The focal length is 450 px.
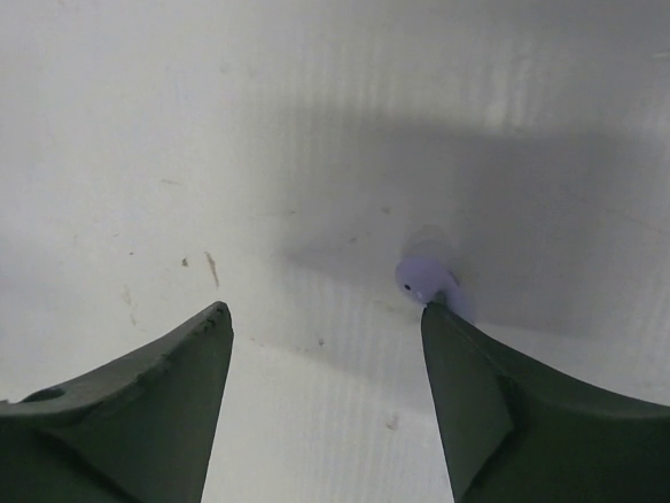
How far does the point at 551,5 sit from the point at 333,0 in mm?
60

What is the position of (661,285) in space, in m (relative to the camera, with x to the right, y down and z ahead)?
(0.086, 0.009, 0.117)

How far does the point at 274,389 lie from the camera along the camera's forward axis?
200mm

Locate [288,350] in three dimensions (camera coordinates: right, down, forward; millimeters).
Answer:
(-20, 42, 188)

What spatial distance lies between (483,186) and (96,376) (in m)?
0.11

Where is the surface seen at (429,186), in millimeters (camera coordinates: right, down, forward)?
(29, -20, 137)

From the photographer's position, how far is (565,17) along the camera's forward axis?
0.355 feet

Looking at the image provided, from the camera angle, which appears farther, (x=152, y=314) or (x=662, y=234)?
(x=152, y=314)

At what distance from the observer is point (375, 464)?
0.612 ft

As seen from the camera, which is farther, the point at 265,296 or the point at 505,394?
the point at 265,296

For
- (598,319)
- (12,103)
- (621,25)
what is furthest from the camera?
(12,103)

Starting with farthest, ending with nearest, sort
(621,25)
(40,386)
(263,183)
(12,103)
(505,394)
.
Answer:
(40,386)
(12,103)
(263,183)
(621,25)
(505,394)

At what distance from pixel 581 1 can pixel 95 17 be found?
6.79 inches

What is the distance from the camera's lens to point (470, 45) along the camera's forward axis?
119 mm

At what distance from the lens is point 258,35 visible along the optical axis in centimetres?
14.7

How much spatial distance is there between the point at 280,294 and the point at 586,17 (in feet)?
0.43

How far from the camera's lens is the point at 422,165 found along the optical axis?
0.446 feet

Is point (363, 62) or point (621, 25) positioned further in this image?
point (363, 62)

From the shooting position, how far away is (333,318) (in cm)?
17.1

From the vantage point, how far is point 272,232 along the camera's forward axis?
0.561 feet

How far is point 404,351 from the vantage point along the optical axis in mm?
161

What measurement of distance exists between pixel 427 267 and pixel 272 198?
0.06 metres

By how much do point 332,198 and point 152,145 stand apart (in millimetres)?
85
